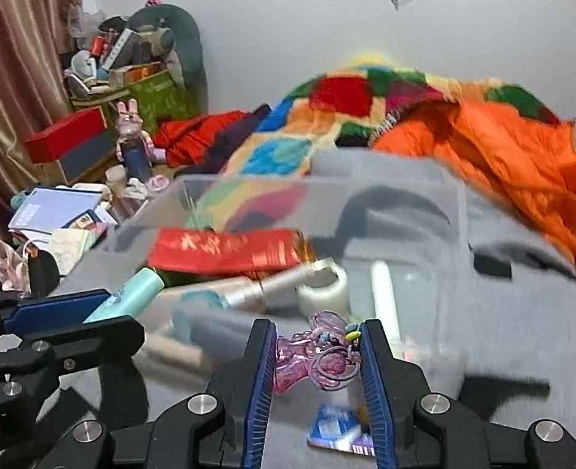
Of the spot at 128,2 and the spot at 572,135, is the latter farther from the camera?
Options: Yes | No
No
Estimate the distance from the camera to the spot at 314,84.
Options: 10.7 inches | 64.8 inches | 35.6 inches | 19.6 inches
35.6 inches
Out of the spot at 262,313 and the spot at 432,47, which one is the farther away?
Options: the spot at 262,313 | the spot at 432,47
the spot at 432,47
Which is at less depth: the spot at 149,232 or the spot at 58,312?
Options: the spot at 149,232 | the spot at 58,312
the spot at 58,312
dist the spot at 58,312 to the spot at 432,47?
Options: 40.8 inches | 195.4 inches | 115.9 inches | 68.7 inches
68.7 inches
